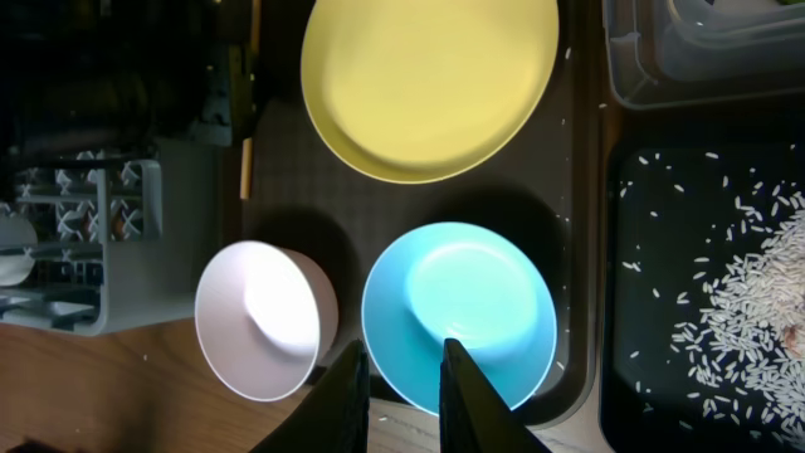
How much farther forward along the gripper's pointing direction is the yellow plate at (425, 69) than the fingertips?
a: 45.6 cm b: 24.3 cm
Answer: b
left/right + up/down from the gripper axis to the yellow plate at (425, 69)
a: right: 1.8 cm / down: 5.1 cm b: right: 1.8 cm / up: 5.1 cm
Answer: b
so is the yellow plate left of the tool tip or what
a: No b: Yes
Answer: a
